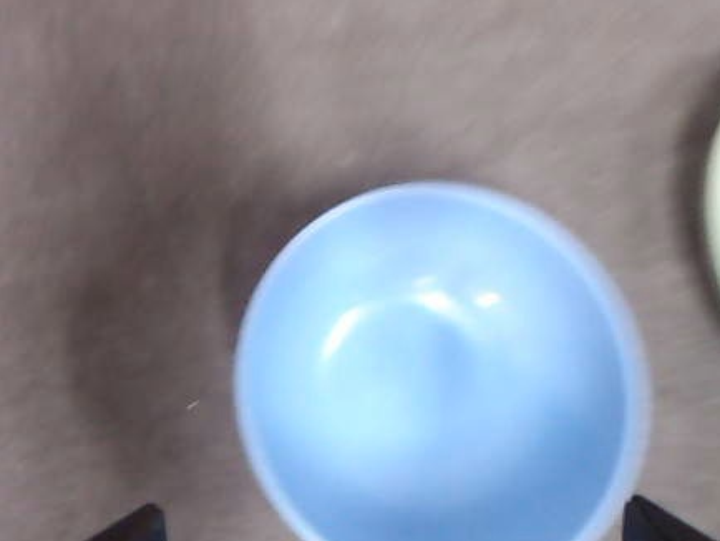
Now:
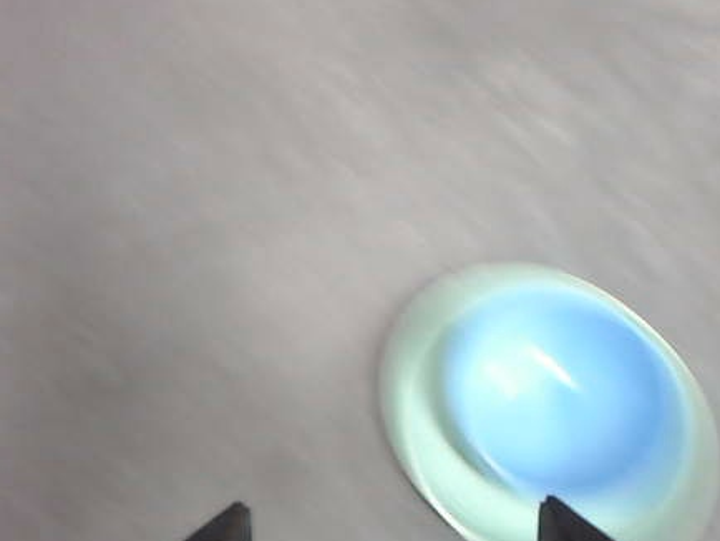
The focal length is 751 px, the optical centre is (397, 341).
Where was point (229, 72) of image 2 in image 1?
out of view
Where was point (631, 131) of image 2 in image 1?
out of view
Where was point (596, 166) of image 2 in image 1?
out of view
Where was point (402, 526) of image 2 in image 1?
[707, 339]
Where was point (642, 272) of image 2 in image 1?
out of view
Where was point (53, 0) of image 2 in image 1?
out of view
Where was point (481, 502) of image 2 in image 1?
out of view
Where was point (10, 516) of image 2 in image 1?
[236, 178]
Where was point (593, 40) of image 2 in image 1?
out of view
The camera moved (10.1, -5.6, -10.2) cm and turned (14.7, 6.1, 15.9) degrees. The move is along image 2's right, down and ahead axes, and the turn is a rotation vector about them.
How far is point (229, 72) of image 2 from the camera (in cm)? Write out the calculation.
In image 1: out of view, so can't triangulate
Depth by eye ≈ 55.6 cm
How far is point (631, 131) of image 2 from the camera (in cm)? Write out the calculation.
In image 1: out of view, so can't triangulate
Depth by eye ≈ 62.1 cm
